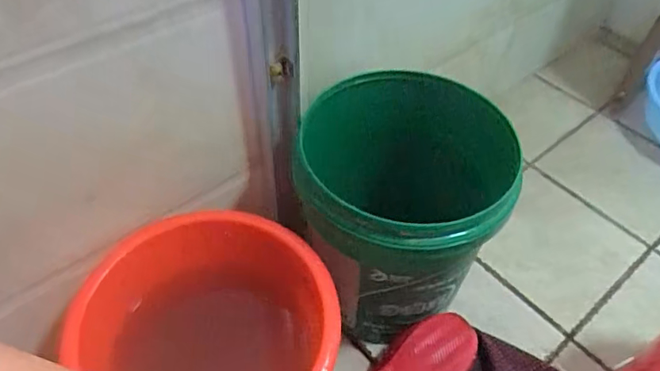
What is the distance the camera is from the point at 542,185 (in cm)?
114.1

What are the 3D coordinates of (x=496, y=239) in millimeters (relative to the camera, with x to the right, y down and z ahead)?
(335, 110, 1020)

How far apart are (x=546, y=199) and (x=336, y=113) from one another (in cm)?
56.4

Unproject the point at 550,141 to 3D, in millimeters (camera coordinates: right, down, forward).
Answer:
(530, -106, 1217)

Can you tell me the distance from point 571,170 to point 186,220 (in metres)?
0.91

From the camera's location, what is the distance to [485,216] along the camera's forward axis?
0.62 metres

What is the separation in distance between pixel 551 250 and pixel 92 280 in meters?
0.85

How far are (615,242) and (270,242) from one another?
0.76 m

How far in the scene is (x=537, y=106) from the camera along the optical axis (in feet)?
3.93

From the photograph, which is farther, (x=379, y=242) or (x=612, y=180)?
(x=612, y=180)

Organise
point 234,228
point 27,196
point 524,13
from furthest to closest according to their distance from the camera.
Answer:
point 524,13, point 234,228, point 27,196

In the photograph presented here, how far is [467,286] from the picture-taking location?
96.3 centimetres

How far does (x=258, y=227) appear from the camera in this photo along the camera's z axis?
691mm

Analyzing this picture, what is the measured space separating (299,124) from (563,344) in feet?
1.99

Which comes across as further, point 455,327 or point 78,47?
point 455,327

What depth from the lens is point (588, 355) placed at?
866 mm

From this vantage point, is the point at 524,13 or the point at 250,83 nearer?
the point at 250,83

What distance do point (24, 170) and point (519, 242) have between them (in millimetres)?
872

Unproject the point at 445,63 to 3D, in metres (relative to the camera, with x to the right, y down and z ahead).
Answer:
(0.248, -0.263, 1.086)

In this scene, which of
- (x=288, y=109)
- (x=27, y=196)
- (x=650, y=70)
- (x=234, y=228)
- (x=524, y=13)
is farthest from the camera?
(x=650, y=70)

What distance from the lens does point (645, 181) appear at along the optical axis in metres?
1.15

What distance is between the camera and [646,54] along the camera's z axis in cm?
117.8

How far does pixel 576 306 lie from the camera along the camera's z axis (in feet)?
3.09
